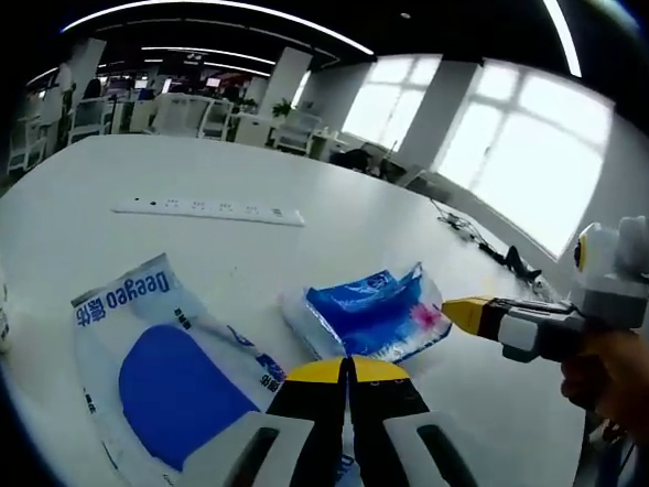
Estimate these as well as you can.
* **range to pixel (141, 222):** 22 cm.
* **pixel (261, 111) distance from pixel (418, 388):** 564 cm.
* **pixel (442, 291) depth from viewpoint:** 33 cm.
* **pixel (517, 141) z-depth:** 153 cm.
